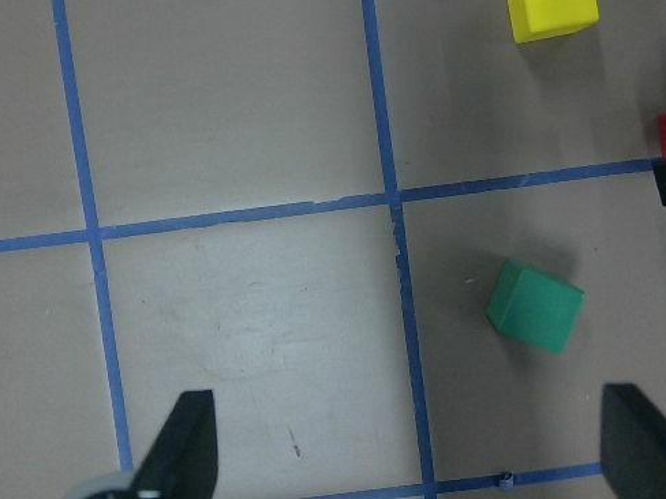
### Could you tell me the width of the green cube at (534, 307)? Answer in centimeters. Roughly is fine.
Maybe 6 cm.

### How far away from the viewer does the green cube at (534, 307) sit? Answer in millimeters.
The green cube at (534, 307) sits about 453 mm away.

